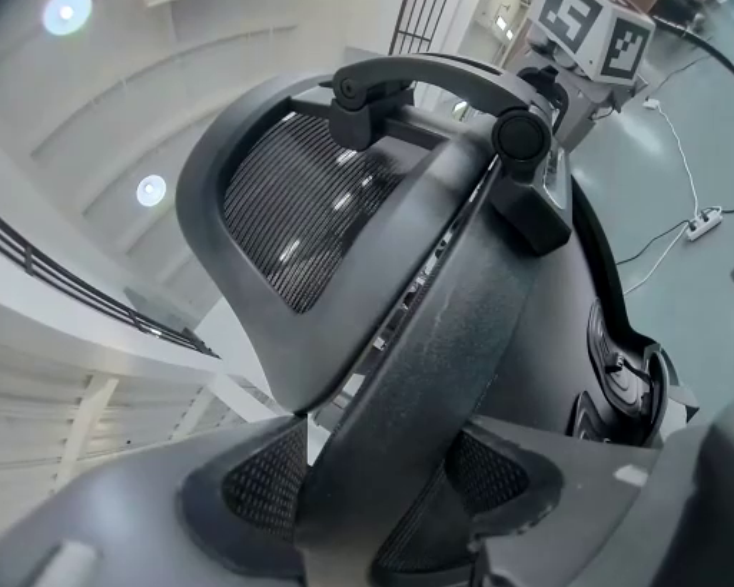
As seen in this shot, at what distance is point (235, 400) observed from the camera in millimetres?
2097

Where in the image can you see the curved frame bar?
(449, 294)

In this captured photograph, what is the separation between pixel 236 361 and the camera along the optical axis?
2.92 m

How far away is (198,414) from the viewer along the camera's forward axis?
2.20 meters

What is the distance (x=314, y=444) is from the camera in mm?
2079

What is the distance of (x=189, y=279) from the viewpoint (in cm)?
474.0

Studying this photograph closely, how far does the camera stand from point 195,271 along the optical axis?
15.763ft
